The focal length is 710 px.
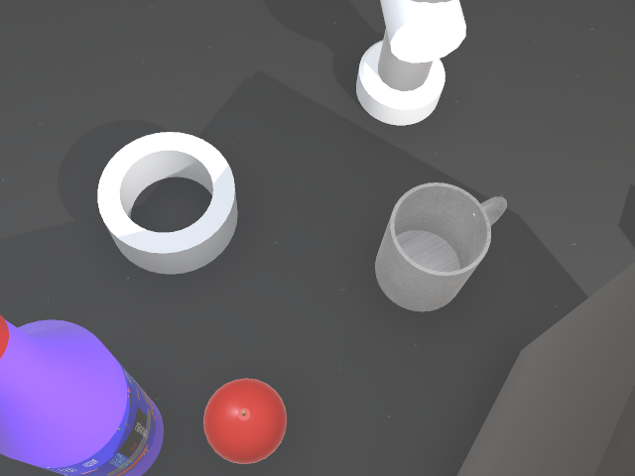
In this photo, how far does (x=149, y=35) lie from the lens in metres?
0.705

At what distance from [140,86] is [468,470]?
0.450 meters

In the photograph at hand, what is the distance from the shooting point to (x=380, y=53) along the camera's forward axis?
2.132 feet

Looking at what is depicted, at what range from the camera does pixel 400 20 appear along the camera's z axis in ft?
1.819

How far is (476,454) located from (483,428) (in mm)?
35

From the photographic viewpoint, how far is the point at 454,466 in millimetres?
559

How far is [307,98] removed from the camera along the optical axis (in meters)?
0.686

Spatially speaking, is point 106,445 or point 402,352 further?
point 402,352

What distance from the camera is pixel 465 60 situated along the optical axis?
714mm

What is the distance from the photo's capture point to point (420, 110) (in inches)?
25.90

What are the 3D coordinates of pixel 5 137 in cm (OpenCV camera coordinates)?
(-28.5, -9.2, 65.2)

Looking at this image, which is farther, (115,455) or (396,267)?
(396,267)

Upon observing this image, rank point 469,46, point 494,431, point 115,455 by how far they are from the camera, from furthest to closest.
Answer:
1. point 469,46
2. point 494,431
3. point 115,455

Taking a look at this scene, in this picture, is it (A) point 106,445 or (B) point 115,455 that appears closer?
(A) point 106,445

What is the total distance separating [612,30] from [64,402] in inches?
25.63

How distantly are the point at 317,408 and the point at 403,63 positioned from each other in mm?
300

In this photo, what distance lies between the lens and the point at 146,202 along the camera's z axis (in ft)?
2.079

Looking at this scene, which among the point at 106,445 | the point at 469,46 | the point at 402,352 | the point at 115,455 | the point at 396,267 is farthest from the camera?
the point at 469,46

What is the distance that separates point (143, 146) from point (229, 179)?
0.262 feet

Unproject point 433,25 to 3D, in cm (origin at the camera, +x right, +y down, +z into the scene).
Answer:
(9.0, -16.6, 55.6)

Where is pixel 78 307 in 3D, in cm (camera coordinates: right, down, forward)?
(-19.8, 5.8, 59.3)

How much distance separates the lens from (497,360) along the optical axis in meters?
0.595

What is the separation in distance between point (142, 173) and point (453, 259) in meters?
0.281
